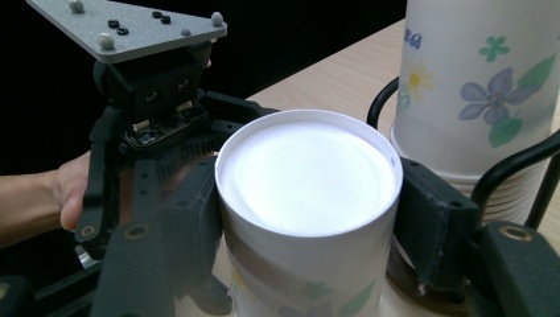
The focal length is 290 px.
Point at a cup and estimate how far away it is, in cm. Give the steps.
Location: (309, 168)
Endpoints: (222, 213), (395, 213)
Size in the image = 395 - 222 = 173 px
Actual size ~ 4.6 cm
Distance = focal length * actual size / size in the image = 290 * 4.6 / 173 = 7.7 cm
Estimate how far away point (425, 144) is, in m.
0.133
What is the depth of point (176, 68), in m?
0.143
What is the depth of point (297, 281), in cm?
7.5
